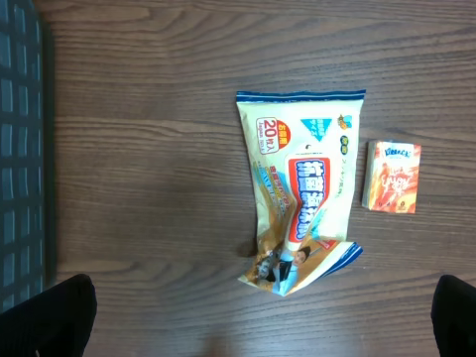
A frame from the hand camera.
After trading the spots of the snack pouch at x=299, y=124 and the orange packet at x=390, y=191, which way would the orange packet at x=390, y=191 have moved in the picture, left or right? left
If this photo were flipped vertically, top to bottom, would the snack pouch be on the right or left side of the orange packet at x=390, y=191? left
